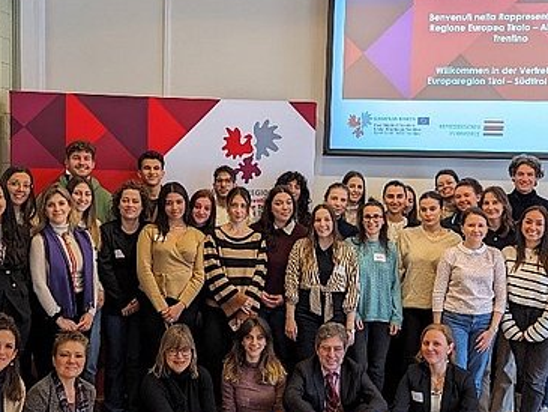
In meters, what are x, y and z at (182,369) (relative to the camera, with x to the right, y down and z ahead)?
(-0.41, 0.73, 3.29)

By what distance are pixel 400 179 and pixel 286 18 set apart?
129cm

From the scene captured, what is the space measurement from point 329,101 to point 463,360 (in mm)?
1875

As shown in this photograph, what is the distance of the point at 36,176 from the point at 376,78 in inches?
87.0

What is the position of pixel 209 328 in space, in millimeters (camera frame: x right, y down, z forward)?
(-328, 620, 3745)

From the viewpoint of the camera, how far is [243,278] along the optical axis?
3671mm

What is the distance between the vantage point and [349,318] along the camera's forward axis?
367cm

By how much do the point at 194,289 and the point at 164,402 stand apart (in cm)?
63

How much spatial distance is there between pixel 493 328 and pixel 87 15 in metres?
3.23

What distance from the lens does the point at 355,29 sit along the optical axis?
4.77 metres

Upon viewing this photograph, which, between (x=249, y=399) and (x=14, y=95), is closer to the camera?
(x=249, y=399)

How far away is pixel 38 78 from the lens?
16.1ft

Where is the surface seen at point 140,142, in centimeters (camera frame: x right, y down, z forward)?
(-81, -38, 442)

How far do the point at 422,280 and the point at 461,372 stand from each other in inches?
21.1

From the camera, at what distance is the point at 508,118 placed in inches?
186

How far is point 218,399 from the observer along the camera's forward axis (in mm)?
3658

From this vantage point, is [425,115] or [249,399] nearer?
[249,399]

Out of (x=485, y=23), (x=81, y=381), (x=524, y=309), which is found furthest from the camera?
(x=485, y=23)

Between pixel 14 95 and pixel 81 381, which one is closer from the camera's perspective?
pixel 81 381

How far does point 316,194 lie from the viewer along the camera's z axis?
4960 millimetres

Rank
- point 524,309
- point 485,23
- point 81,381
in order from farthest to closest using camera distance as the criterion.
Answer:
point 485,23, point 524,309, point 81,381

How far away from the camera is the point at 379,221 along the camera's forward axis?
3.75m

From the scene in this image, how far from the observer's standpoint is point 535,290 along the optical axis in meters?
3.77
